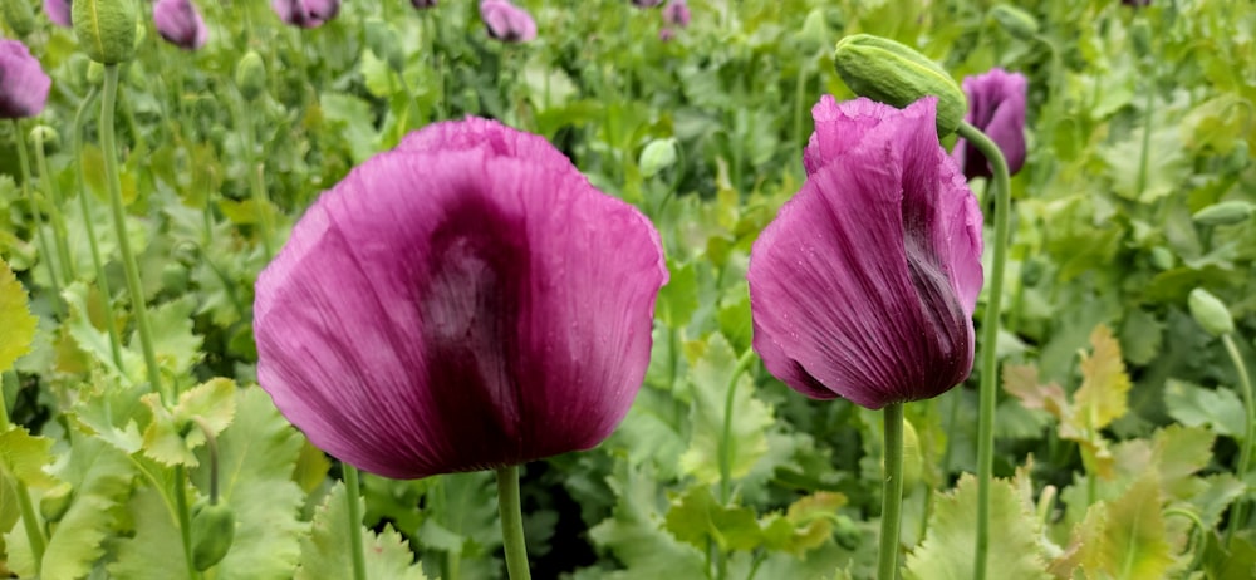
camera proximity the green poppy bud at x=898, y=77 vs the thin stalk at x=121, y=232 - The green poppy bud
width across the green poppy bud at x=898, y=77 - 13mm
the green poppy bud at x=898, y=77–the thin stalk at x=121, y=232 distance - 219mm
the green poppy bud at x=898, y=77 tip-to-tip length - 32mm
